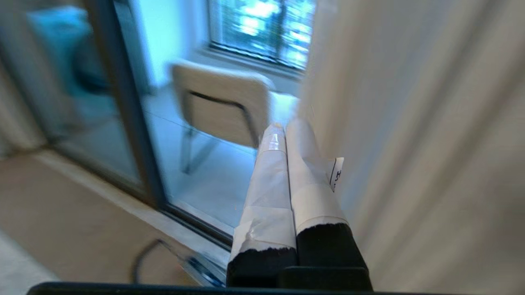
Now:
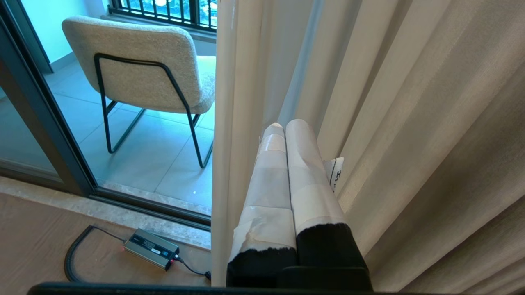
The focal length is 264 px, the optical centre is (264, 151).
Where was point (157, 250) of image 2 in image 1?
[208, 277]
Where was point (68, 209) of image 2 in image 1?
[143, 219]
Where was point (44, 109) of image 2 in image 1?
[142, 135]
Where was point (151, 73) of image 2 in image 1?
[230, 111]
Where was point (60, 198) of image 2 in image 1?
[139, 208]
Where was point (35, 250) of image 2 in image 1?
[113, 250]
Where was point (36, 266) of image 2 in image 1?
[111, 265]
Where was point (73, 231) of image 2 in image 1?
[143, 241]
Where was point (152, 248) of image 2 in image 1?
[205, 274]
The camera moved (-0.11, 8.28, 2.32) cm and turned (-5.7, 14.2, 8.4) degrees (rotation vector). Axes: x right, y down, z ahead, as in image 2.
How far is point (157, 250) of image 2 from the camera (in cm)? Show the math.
Same point in image 1: (208, 277)
Lens distortion: small
Without the rotation = (208, 277) rotated by (5.7, -14.2, -8.4) degrees = (157, 266)
Shift in y = 266 - 250 = 16 px
Pixels from centre = 266 - 151 = 115 px
Depth = (focal length * move down - pixels from centre * move ahead) / shift = (264 * 8.28 - 115 * 2.32) / 16 = (2185.92 - 266.8) / 16 = 1919.12 / 16 = 119.9 cm
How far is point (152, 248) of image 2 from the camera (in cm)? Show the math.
Same point in image 1: (205, 274)
Lens distortion: small
Without the rotation = (205, 274) rotated by (5.7, -14.2, -8.4) degrees = (154, 264)
Shift in y = 264 - 248 = 16 px
Pixels from centre = 264 - 151 = 113 px
Depth = (focal length * move down - pixels from centre * move ahead) / shift = (264 * 8.28 - 113 * 2.32) / 16 = (2185.92 - 262.16) / 16 = 1923.76 / 16 = 120.2 cm
